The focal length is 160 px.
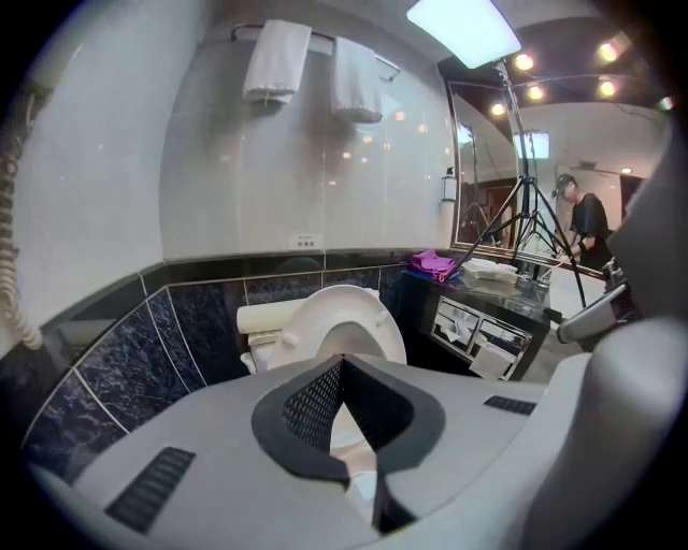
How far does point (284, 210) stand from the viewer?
0.413 meters

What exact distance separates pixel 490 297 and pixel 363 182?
1.775ft

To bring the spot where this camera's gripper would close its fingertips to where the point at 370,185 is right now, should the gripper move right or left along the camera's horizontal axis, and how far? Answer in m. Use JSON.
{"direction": "right", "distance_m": 0.091}

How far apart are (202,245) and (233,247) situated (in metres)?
0.085

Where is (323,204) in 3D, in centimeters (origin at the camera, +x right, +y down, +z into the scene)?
(-5.1, -20.0, 45.2)

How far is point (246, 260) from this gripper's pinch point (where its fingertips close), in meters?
0.402

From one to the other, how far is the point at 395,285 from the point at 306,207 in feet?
1.508

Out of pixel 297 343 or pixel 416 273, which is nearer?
pixel 297 343

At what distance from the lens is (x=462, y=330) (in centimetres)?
43.3

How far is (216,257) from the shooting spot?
1.204ft

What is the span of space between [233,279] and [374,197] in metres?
0.507

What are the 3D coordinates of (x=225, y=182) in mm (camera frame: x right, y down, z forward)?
(-291, -230, 328)

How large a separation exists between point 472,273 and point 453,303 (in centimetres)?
25.3

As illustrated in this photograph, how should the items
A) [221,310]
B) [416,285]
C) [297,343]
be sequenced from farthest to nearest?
[416,285]
[221,310]
[297,343]

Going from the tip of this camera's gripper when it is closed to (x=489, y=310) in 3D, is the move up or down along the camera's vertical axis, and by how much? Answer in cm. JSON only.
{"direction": "down", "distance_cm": 5.4}

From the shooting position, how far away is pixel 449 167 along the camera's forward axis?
641 millimetres

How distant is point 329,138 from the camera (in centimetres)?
40.1

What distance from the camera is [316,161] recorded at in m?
0.408

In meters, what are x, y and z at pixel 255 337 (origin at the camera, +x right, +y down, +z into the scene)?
(-0.216, 0.165, 0.369)

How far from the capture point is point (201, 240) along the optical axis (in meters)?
0.340

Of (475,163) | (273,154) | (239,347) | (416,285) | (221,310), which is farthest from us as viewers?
(475,163)

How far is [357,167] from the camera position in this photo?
0.463 m

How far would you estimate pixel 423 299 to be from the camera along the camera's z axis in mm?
583

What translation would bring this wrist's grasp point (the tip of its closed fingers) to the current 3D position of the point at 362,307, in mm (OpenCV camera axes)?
(42, 25, 249)

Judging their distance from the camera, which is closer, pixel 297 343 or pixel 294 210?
pixel 297 343

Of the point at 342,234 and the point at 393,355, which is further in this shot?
the point at 342,234

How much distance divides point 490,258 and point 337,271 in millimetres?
804
